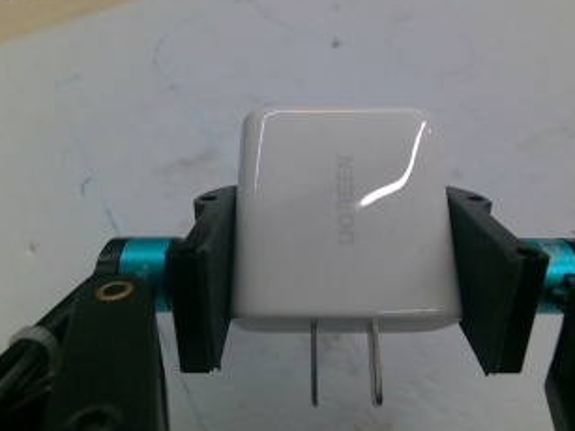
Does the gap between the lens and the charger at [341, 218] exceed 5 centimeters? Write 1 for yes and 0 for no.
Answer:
1
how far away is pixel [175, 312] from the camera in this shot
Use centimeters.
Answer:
Roughly 7.8 centimeters.
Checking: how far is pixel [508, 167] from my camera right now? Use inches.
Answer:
Roughly 7.4 inches.
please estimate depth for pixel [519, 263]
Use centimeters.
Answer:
Roughly 7.0 centimeters.
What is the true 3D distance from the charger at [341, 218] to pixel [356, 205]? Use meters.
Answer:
Roughly 0.005 meters.
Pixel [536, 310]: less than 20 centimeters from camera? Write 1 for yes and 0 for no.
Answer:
1
